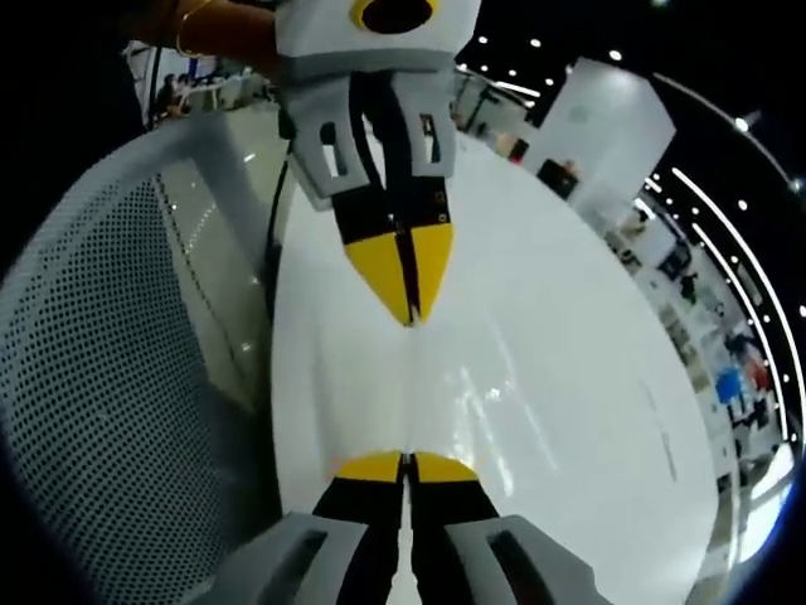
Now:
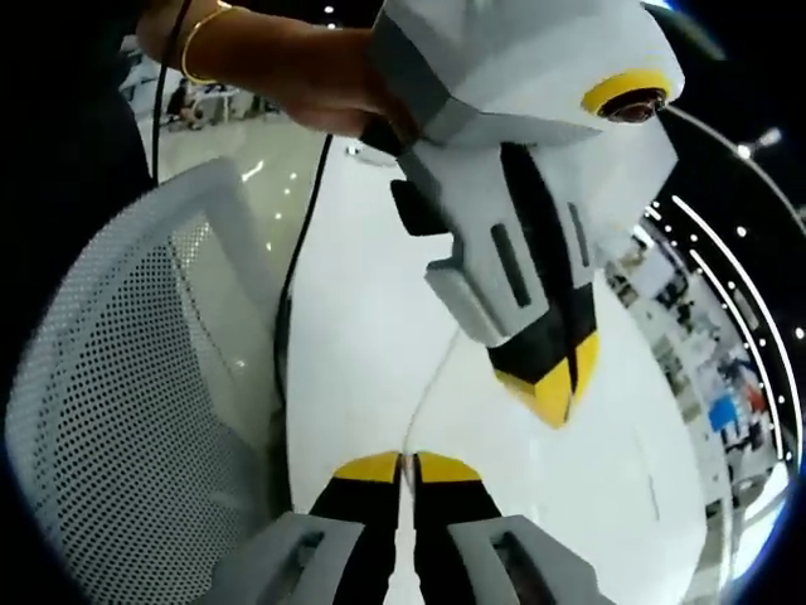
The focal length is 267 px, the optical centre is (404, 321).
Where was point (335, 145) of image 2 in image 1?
hidden
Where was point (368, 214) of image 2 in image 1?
hidden
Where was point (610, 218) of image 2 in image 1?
[610, 187]
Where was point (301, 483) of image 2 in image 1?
[285, 422]
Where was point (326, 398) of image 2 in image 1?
[316, 332]
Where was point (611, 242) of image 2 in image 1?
[609, 210]
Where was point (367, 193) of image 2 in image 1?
hidden
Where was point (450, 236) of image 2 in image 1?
hidden
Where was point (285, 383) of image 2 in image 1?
[273, 319]
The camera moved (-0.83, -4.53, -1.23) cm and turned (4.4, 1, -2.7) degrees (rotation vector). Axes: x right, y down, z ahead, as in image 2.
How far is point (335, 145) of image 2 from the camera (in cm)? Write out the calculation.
Same point in image 1: hidden, so can't triangulate
Estimated depth ≈ 72.5 cm
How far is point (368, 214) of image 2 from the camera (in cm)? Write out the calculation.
Same point in image 1: hidden, so can't triangulate
Estimated depth ≈ 45.5 cm
